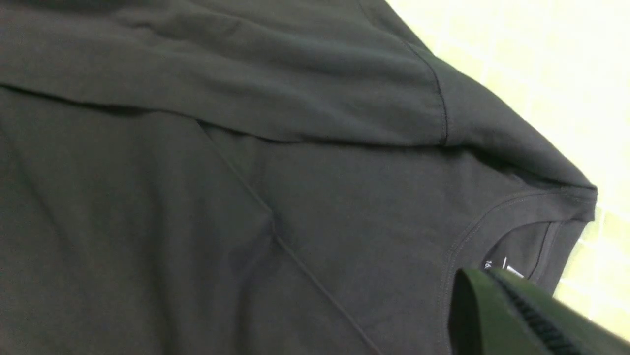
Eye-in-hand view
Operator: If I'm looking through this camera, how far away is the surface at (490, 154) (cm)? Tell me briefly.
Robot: Approximately 37.8 cm.
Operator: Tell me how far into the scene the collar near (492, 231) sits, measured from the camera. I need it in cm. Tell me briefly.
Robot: Depth: 35.9 cm.
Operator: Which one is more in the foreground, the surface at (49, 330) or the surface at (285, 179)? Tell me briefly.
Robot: Should be the surface at (49, 330).
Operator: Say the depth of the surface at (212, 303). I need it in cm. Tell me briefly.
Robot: It's about 28.1 cm away.
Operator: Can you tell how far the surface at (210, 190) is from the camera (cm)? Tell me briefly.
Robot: I'd say 30.1 cm.
